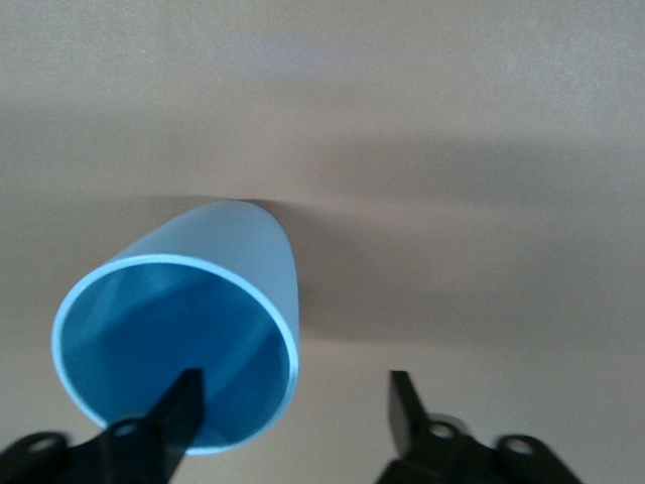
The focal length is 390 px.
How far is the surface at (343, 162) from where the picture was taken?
approx. 0.202 m
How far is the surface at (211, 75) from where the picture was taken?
approx. 0.186 m
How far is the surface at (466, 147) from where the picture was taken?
approx. 0.200 m
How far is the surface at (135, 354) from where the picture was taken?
approx. 0.160 m
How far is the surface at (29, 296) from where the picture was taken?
approx. 0.230 m
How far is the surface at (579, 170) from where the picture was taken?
approx. 0.204 m
